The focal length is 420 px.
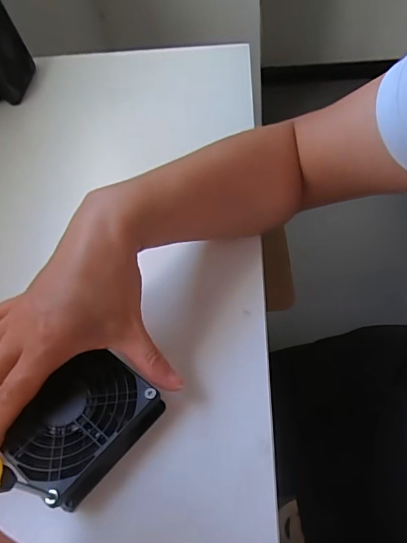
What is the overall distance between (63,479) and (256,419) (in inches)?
5.12

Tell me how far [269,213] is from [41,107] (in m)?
0.38

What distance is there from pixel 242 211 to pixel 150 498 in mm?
228

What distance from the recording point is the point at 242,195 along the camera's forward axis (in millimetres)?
346

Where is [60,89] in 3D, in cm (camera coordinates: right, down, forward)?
(-18.4, -23.5, 60.0)

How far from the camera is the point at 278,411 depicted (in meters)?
0.51

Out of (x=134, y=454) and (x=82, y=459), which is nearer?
(x=82, y=459)

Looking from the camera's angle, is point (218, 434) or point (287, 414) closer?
point (218, 434)

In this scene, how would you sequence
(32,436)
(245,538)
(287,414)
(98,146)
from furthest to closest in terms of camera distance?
(98,146) > (287,414) > (32,436) > (245,538)

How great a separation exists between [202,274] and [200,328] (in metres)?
0.05

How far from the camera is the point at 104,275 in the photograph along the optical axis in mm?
272

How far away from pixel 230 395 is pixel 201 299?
0.09m

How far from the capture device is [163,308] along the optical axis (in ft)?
1.16

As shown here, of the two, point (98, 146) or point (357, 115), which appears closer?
point (357, 115)

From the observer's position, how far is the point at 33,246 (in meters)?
0.63

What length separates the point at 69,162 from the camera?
2.018ft

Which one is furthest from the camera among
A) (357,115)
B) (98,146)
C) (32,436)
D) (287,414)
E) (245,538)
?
(98,146)

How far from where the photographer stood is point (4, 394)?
0.853 ft

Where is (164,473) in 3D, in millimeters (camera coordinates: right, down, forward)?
(-25, 138, 275)

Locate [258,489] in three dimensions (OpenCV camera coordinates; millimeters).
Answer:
(37, 144, 260)

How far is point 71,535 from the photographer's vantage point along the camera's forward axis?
0.25 metres

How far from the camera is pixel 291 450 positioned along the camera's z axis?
1.576 ft

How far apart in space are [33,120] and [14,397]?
435 mm
